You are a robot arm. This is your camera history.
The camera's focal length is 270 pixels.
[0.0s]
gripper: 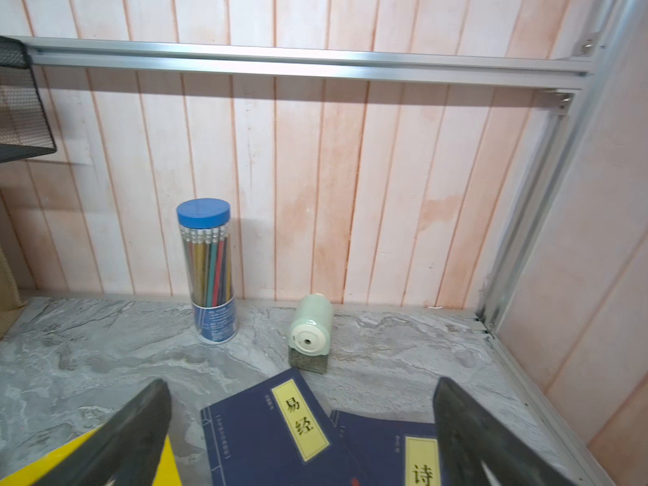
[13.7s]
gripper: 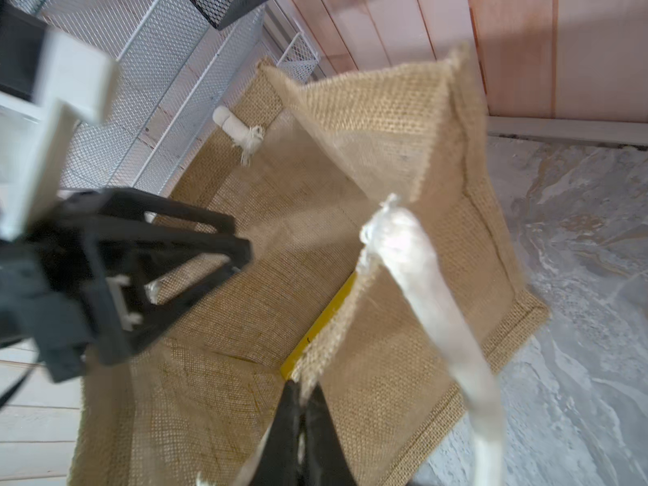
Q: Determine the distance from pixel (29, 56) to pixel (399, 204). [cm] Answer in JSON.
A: {"answer_cm": 14.0}
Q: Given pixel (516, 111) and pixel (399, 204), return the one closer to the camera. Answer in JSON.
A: {"answer": "pixel (399, 204)"}
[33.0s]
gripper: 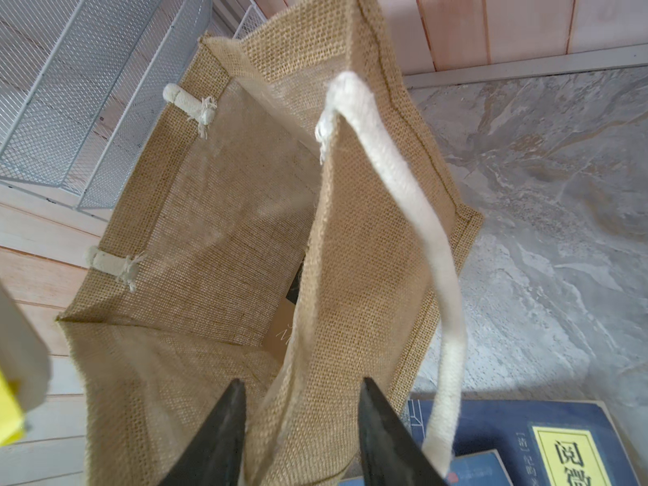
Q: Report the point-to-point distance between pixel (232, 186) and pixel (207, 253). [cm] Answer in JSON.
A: {"answer_cm": 6.1}
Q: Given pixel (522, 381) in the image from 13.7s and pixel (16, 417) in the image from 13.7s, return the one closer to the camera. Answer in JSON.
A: {"answer": "pixel (522, 381) in the image from 13.7s"}
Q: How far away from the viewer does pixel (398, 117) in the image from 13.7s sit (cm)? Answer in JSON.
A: {"answer_cm": 9.8}
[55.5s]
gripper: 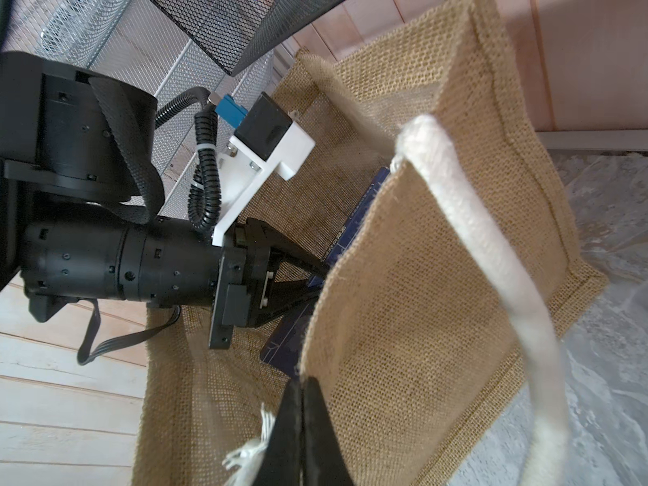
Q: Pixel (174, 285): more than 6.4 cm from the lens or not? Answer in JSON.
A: {"answer": true}
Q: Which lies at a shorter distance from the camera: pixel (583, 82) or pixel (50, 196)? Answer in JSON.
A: {"answer": "pixel (50, 196)"}
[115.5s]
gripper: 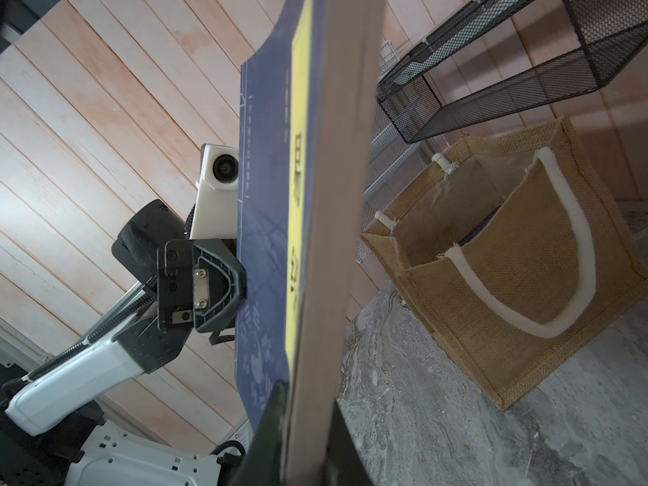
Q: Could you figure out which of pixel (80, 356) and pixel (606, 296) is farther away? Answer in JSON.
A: {"answer": "pixel (606, 296)"}
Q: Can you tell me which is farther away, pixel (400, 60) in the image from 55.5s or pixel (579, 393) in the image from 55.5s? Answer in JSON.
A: {"answer": "pixel (579, 393) in the image from 55.5s"}
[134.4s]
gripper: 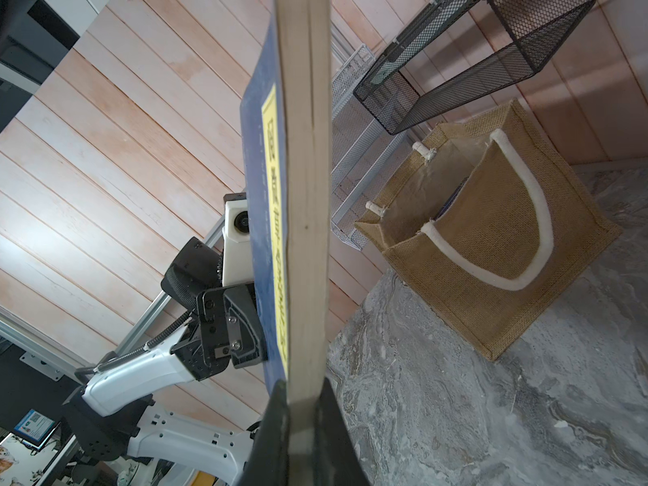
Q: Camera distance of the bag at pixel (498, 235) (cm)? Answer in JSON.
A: {"answer_cm": 39.6}
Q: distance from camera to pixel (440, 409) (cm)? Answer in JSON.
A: {"answer_cm": 44.7}
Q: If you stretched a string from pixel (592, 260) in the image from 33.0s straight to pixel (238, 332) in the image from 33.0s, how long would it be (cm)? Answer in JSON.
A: {"answer_cm": 31.2}
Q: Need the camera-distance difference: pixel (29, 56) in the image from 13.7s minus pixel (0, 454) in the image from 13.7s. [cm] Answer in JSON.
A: {"answer_cm": -34.4}
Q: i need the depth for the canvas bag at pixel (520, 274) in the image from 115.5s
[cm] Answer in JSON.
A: {"answer_cm": 34.6}
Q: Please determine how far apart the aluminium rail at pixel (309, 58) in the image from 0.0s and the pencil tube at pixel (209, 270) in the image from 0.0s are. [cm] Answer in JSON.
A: {"answer_cm": 28.8}
